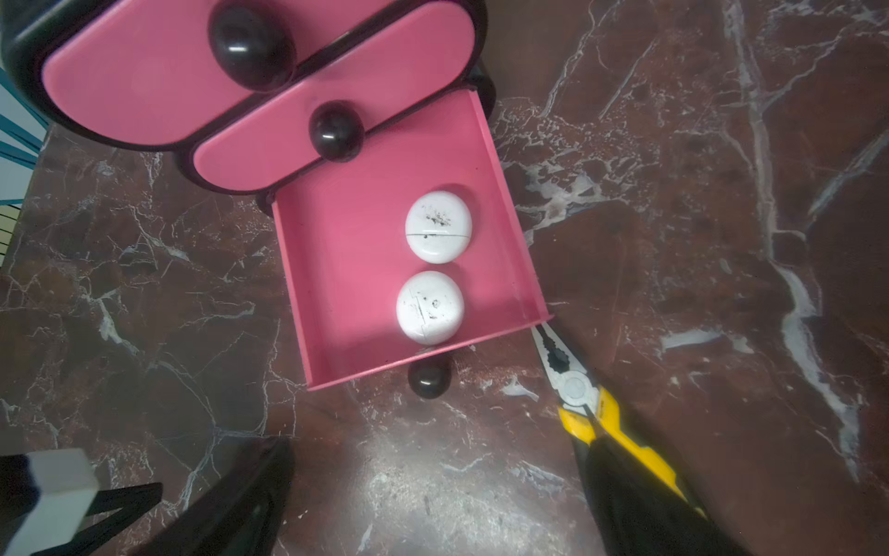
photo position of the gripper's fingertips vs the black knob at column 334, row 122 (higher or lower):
lower
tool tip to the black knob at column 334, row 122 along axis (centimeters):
12.3
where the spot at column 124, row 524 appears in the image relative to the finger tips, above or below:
below
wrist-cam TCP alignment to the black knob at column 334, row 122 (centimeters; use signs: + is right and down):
[-5.7, -8.0]
